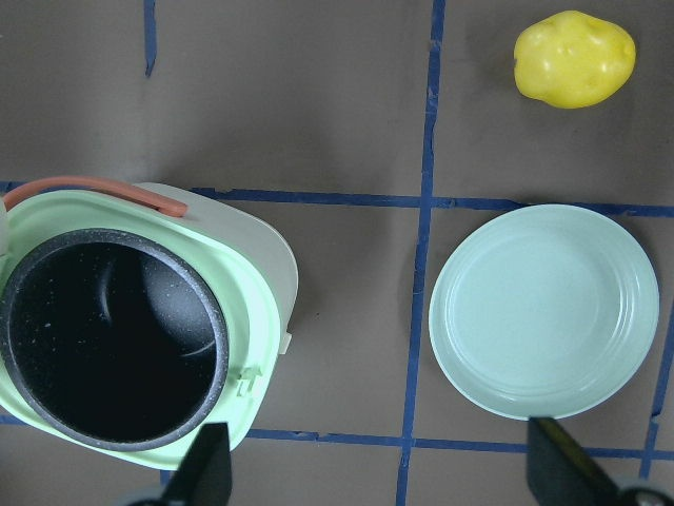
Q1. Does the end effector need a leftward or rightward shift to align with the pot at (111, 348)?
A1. left

